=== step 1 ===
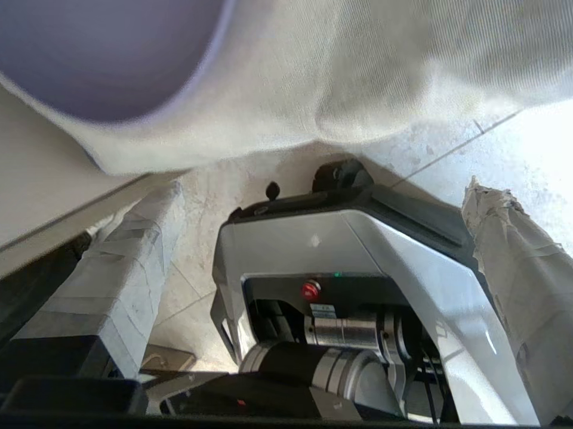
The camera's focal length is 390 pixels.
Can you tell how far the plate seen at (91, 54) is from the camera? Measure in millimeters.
209mm
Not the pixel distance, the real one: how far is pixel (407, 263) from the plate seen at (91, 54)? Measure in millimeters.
383mm
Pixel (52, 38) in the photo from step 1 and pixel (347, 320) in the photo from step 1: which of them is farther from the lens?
pixel (347, 320) in the photo from step 1
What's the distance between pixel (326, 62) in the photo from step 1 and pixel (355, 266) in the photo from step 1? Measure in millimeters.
375mm
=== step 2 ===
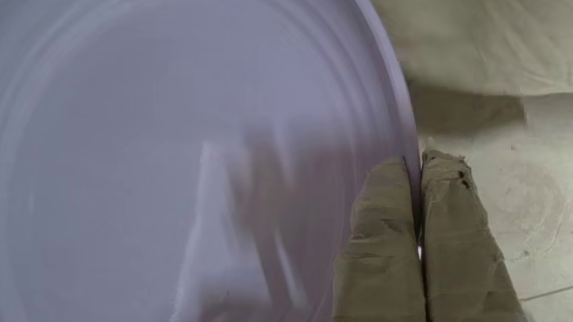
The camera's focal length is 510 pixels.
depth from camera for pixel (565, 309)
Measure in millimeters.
575mm
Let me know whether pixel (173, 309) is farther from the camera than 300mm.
no
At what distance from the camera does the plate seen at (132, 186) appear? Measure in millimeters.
199mm
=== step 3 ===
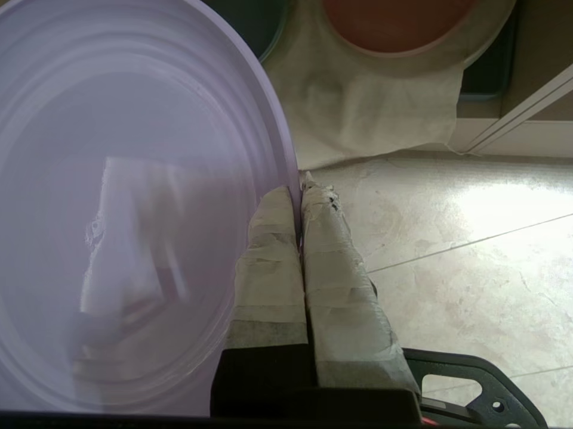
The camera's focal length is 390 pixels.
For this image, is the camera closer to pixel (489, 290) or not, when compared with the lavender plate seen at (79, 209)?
no
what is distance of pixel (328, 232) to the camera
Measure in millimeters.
107mm
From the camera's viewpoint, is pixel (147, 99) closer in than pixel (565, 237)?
yes
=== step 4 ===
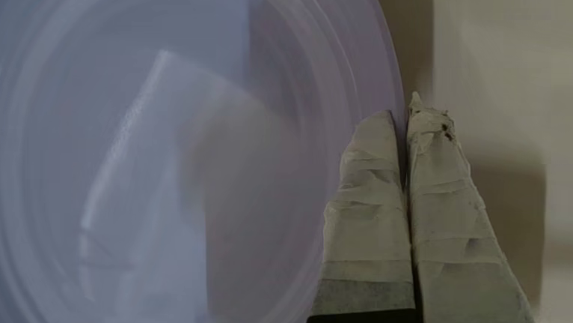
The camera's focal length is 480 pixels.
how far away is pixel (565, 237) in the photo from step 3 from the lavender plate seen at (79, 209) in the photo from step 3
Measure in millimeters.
987mm
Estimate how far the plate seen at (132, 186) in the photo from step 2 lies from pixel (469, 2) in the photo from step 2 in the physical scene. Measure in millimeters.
239mm
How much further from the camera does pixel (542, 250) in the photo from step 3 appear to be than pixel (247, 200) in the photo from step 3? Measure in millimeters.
724mm
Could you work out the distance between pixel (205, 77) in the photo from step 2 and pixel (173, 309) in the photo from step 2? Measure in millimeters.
83mm
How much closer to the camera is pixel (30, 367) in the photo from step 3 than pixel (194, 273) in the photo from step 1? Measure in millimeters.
988mm
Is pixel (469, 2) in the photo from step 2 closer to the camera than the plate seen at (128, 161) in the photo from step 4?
no
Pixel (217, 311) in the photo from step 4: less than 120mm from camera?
no
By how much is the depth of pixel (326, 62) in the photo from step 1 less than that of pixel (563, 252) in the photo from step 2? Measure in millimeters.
422mm
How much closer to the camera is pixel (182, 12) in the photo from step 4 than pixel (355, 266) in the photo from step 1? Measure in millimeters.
311mm
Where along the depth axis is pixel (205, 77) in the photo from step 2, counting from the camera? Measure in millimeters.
183mm
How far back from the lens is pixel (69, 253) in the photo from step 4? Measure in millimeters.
214mm
